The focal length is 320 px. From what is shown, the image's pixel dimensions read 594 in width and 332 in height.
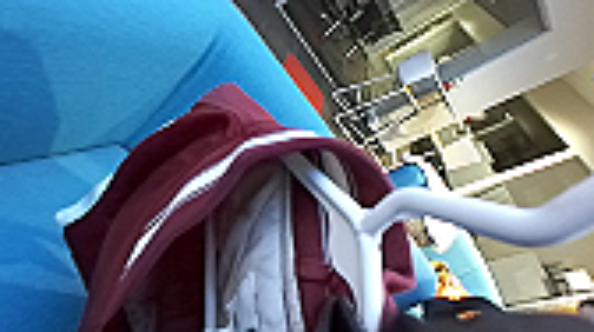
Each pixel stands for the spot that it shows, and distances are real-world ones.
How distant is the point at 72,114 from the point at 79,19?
0.169 m

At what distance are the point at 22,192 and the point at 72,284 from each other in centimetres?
15.5

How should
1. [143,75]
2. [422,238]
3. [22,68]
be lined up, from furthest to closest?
[422,238] > [143,75] > [22,68]

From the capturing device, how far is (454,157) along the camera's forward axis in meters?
3.297

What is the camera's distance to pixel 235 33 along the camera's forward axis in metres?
0.548

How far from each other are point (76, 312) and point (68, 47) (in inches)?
13.77

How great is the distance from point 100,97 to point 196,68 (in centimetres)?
16.2

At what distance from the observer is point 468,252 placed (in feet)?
6.025

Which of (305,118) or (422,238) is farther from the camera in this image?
(422,238)

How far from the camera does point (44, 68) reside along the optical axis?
36.1cm

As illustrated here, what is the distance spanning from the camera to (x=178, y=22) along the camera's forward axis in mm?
459

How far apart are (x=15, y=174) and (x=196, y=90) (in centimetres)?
30.2

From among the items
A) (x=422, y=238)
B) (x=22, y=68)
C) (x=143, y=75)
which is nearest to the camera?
(x=22, y=68)

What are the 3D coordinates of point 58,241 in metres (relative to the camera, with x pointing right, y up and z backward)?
(-0.348, -0.100, -0.467)

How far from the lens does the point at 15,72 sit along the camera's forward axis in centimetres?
34.2

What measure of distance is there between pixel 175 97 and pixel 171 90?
14mm

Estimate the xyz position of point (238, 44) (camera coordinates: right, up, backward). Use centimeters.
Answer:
(-9.5, 23.0, -55.6)

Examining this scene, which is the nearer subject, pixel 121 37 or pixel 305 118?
pixel 121 37

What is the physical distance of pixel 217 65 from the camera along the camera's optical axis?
0.559 m

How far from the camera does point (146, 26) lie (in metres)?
0.417

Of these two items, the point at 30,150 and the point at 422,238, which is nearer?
the point at 30,150

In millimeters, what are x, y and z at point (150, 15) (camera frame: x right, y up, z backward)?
(-187, 209, -415)

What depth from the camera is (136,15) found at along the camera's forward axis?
0.397m
